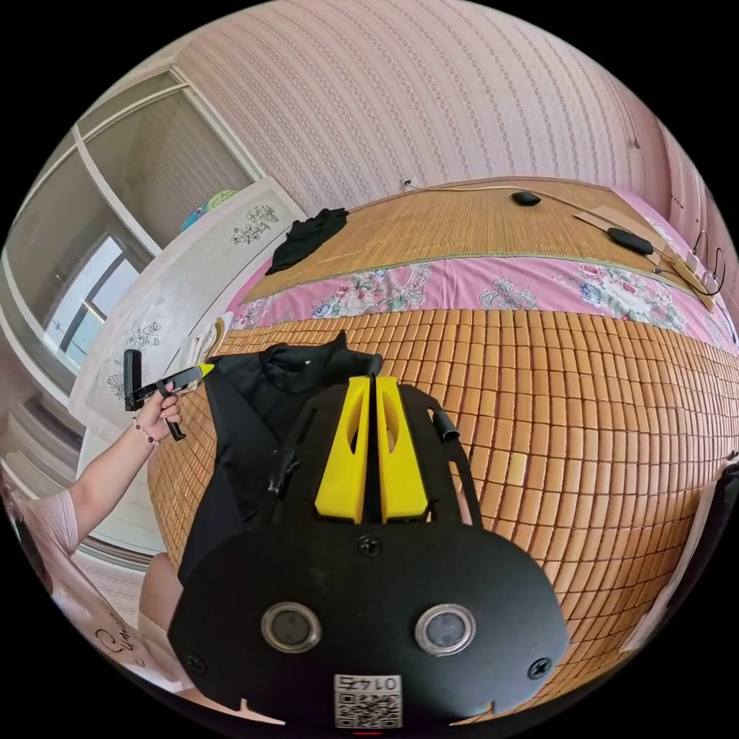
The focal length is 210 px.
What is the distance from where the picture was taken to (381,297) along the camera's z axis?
518 mm

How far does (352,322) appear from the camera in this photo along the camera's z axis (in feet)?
1.675

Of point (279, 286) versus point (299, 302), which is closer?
point (299, 302)

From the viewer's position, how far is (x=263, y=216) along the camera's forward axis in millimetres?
1096

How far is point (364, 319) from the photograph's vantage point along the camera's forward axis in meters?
0.498

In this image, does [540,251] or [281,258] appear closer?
[540,251]

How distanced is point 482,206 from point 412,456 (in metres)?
0.977

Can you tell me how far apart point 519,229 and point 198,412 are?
1.216 m

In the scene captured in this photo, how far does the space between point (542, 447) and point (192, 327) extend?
55.04 inches

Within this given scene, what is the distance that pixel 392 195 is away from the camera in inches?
42.48

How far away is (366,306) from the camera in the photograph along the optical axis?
0.521m

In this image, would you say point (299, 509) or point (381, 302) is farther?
point (381, 302)

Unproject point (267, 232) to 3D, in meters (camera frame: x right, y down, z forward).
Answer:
(-0.693, -0.965, 1.143)

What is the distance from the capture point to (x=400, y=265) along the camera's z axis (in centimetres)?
56.7

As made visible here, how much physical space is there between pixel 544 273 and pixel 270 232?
5.021ft

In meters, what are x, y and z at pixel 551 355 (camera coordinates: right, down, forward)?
(0.285, -0.037, 0.271)

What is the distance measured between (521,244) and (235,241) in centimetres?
142.9

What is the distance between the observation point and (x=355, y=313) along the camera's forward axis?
526mm

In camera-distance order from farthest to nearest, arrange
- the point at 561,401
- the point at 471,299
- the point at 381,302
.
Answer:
1. the point at 381,302
2. the point at 471,299
3. the point at 561,401

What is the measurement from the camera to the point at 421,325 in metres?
0.412

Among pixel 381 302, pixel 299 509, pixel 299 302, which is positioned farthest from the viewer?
pixel 299 302

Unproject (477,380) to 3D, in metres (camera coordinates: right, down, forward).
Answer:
(0.162, 0.003, 0.308)

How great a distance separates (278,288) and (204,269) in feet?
1.755
